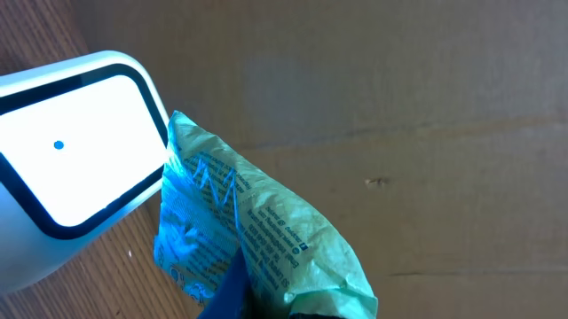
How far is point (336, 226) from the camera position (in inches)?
10.26

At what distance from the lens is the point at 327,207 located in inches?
10.13

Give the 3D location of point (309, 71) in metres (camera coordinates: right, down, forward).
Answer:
(0.022, -0.069, 0.229)

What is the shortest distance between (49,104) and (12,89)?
0.014 metres

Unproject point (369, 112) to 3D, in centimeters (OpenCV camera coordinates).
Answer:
(7.0, -3.7, 22.7)

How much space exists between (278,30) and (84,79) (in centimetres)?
14.0

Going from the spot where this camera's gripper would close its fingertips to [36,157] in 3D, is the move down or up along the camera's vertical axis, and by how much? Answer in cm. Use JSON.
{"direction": "up", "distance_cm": 3.5}

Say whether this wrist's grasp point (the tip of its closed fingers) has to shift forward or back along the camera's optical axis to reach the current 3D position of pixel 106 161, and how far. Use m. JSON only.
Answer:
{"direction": "forward", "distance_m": 0.063}

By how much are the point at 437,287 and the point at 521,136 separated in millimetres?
147

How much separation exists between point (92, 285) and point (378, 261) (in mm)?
238

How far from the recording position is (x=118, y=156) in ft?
0.536

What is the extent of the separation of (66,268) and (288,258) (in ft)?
0.685

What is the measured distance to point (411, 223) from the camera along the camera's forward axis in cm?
24.6

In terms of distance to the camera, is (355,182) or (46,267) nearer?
(46,267)

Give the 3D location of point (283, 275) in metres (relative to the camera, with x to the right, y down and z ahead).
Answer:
(0.001, 0.027, 0.066)

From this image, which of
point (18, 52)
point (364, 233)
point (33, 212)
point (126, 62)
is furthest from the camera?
point (364, 233)

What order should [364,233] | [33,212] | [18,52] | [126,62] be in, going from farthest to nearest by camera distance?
1. [364,233]
2. [18,52]
3. [126,62]
4. [33,212]

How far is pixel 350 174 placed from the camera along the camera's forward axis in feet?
0.802

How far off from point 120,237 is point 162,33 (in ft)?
0.592

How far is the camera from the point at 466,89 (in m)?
0.208

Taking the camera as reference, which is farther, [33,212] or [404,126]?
[404,126]

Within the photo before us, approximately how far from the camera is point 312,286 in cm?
6.5

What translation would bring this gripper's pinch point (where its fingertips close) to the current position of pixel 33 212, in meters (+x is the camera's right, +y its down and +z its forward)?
(-0.111, -0.011, 0.033)

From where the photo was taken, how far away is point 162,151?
0.186 m

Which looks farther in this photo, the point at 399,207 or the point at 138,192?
the point at 399,207

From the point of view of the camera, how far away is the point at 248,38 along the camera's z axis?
0.232m

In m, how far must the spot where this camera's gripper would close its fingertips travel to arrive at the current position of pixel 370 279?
0.210
